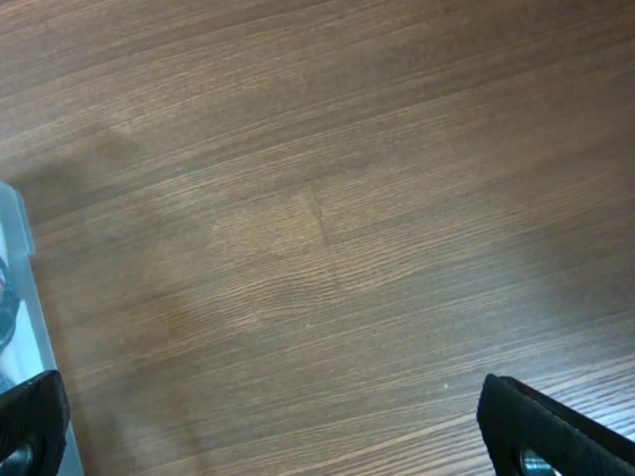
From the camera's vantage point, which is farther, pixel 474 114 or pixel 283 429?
pixel 474 114

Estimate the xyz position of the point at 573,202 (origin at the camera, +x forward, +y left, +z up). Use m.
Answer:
(0.379, -0.216, 0.030)

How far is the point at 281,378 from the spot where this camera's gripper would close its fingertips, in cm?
27.7

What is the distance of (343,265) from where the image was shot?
371mm

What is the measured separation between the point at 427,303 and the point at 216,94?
0.871 ft

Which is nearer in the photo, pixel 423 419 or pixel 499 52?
pixel 423 419

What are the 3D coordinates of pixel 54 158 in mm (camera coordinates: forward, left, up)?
(383, 247, 75)

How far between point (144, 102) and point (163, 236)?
0.424 ft

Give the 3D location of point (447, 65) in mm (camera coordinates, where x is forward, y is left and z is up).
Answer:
(396, -117, 156)

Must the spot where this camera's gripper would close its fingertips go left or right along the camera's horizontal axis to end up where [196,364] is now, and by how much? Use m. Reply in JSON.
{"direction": "left", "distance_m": 0.095}

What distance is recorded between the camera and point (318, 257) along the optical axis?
0.37m

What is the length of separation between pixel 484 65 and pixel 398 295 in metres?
0.22

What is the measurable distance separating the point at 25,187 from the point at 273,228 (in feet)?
0.78

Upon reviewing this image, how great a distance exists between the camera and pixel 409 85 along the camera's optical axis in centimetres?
39.3

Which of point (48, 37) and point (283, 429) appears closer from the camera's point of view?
point (283, 429)

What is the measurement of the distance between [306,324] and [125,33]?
1.071ft

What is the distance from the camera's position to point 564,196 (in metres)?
0.38

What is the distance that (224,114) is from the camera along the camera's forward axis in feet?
1.28

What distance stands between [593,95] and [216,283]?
36.8cm

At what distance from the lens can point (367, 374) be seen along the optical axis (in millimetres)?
358

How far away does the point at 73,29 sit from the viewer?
0.40m

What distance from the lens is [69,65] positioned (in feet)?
1.30

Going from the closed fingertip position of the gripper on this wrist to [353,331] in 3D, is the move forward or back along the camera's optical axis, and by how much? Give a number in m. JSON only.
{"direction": "forward", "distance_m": 0.269}

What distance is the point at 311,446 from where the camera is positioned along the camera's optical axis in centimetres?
35.0

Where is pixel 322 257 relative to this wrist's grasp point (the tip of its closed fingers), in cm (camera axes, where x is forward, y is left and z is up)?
(27.7, -1.1, 1.8)
